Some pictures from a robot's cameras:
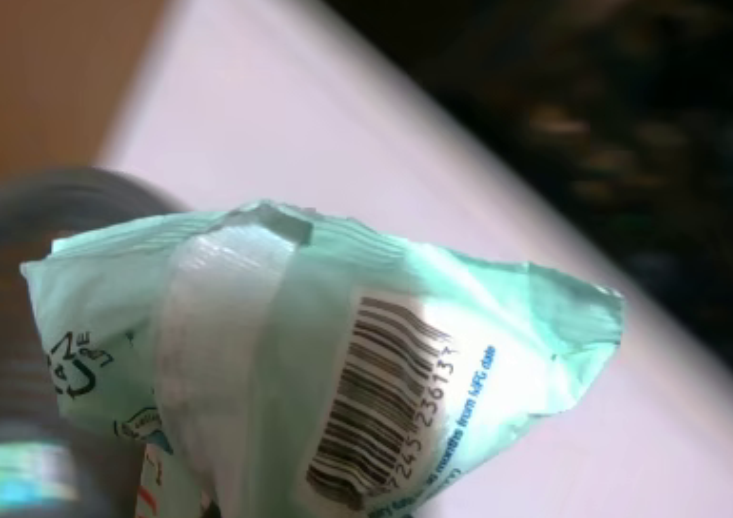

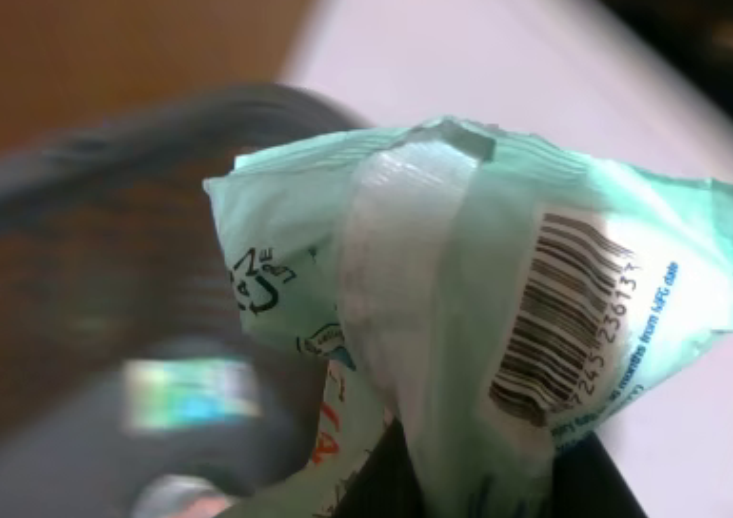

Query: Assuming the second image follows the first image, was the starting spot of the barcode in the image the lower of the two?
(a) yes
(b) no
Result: (a)
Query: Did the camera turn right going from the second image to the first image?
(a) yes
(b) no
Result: (a)
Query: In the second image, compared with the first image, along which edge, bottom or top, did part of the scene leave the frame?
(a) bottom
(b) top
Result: (b)
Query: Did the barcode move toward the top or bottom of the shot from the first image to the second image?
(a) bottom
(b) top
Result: (b)
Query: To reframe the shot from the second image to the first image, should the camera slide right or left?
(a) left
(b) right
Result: (b)
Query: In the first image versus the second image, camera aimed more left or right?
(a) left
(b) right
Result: (b)
